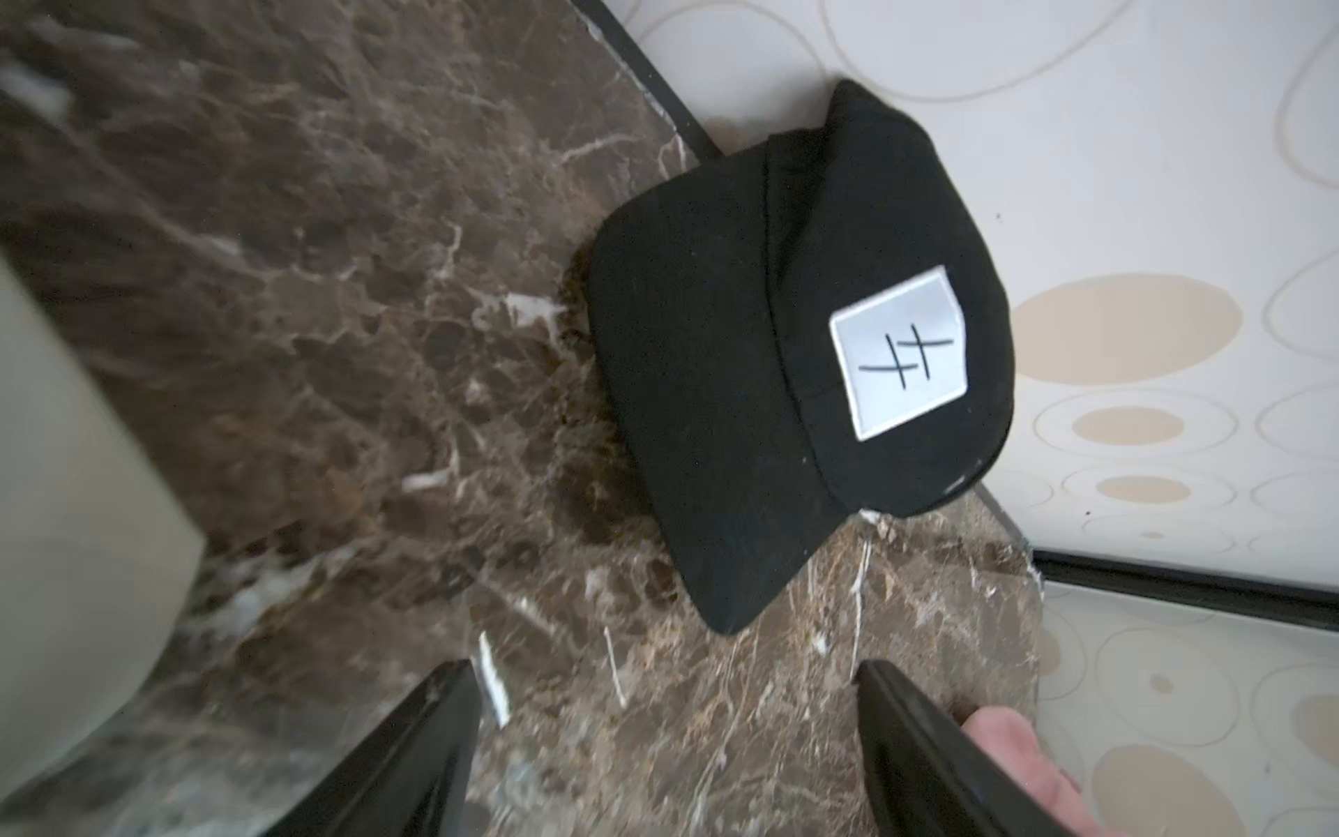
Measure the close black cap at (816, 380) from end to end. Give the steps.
Real size ≈ 16.0 cm
Opposite edges: (697, 168), (892, 513)
Apparent size = √((892 − 697)² + (513 − 168)²) = 396 px
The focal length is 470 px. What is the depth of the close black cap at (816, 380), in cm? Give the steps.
Depth = focal length × real size ÷ apparent size = 470 × 16.0 ÷ 396 = 19.0 cm
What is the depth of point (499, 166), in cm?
13.8
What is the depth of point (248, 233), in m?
0.101
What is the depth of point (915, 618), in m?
0.314
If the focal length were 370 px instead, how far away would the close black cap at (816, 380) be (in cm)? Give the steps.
Depth = focal length × real size ÷ apparent size = 370 × 16.0 ÷ 396 = 14.9 cm
